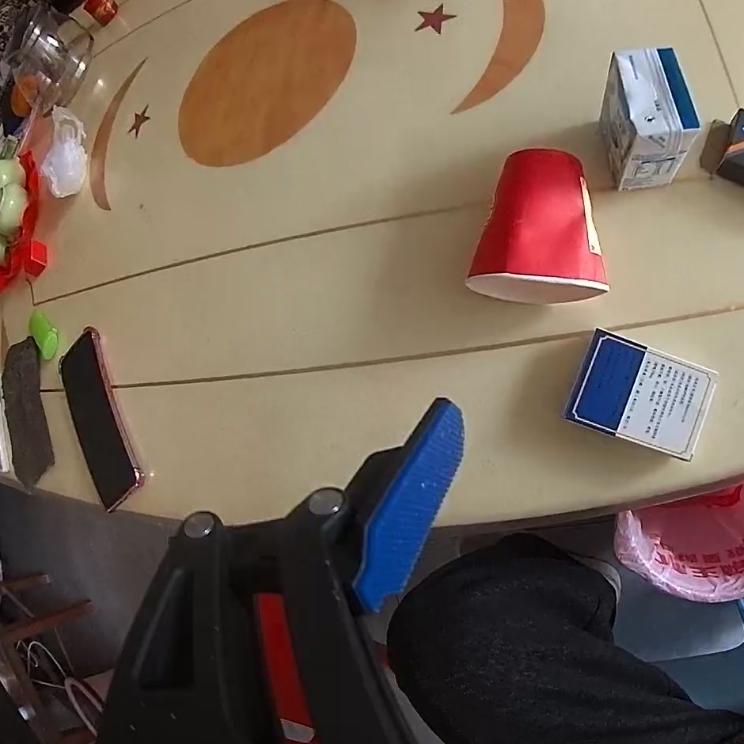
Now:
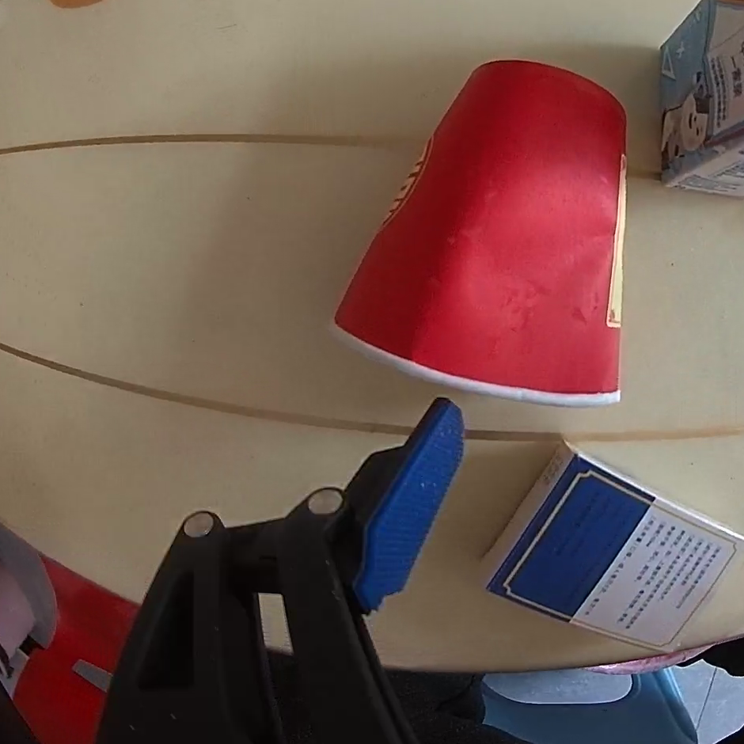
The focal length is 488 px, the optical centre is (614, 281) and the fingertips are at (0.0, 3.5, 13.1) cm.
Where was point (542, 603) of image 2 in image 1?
[596, 422]
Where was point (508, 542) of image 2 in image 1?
[572, 388]
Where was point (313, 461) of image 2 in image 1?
[461, 376]
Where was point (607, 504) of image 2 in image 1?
[620, 353]
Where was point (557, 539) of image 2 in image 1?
[596, 378]
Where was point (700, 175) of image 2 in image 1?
[628, 178]
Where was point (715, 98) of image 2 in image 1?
[618, 139]
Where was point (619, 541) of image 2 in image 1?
[632, 375]
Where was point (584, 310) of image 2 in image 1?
[579, 248]
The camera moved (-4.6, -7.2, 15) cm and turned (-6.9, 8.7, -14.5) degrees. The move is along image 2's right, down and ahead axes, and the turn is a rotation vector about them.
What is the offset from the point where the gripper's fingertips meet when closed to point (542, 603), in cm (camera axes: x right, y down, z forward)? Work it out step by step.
Match in image 1: (596, 422)
Lens distortion: too large to triangulate
Estimated depth ≈ 14.3 cm
Right of the camera ≈ -2.5 cm
Down from the camera ≈ 11.3 cm
Offset = (right, down, depth) − fingertips = (-2.5, 11.3, 14.3) − (0.0, 3.5, 13.1) = (-2.5, 7.8, 1.2) cm
Between the fingers? no
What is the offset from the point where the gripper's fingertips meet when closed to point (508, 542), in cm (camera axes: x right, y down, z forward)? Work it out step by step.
Match in image 1: (572, 388)
Lens distortion: too large to triangulate
Estimated depth ≈ 14.7 cm
Right of the camera ≈ -3.6 cm
Down from the camera ≈ 9.0 cm
Offset = (right, down, depth) − fingertips = (-3.6, 9.0, 14.7) − (0.0, 3.5, 13.1) = (-3.6, 5.5, 1.6) cm
Between the fingers? no
